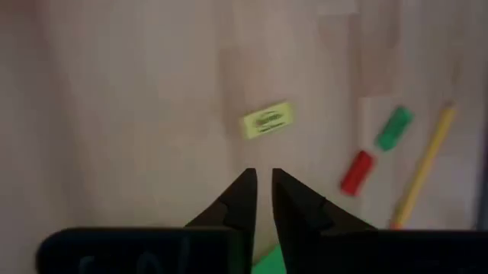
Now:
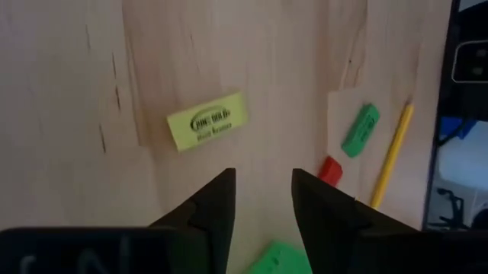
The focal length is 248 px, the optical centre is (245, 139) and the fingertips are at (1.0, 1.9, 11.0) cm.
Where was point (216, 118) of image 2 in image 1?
[273, 119]
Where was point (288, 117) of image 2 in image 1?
[327, 118]
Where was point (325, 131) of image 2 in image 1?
[359, 129]
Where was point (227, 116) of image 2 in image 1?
[281, 117]
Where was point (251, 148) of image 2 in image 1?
[298, 140]
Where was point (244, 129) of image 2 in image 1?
[294, 125]
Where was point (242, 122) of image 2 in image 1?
[292, 121]
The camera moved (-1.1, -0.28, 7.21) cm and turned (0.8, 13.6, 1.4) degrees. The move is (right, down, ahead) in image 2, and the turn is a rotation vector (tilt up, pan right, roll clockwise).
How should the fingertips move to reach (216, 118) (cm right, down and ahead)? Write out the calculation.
Same point in image 1: (273, 119)
Lens distortion: small
Corrected for the turn = (273, 119) rotated by (-0.8, -13.6, -1.4) degrees = (213, 123)
Parallax in y = 123 - 118 = 5 px, too small to triangulate
Estimated depth ~ 14.4 cm
Right of the camera = (x - centre x) * depth / focal length = (216 - 245) * 14.4 / 248 = -1.7 cm
Down from the camera = (y - centre y) * depth / focal length = (118 - 139) * 14.4 / 248 = -1.2 cm
Offset = (right, down, depth) - fingertips = (-1.7, -1.2, 14.4) - (1.0, 1.9, 11.0) = (-2.7, -3.1, 3.4) cm
Between the fingers? no
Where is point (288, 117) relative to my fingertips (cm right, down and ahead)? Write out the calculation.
Same point in image 1: (327, 118)
Lens distortion: small
Corrected for the turn = (327, 118) rotated by (-0.8, -13.6, -1.4) degrees = (265, 121)
Parallax in x = 265 - 288 = -23 px
Pixels from centre = 265 - 245 = 20 px
Depth = (focal length * move right - pixels from centre * move ahead) / parallax = (248 * (-1.1) - 20 * 7.21) / (-23) = (-272.8 - 144.2) / (-23) = -417 / (-23) = 18.1 cm
Right of the camera = (x - centre x) * depth / focal length = (288 - 245) * 18.1 / 248 = 3.1 cm
Down from the camera = (y - centre y) * depth / focal length = (117 - 139) * 18.1 / 248 = -1.6 cm
Offset = (right, down, depth) - fingertips = (3.1, -1.6, 18.1) - (1.0, 1.9, 11.0) = (2.1, -3.5, 7.1) cm
Between the fingers? no
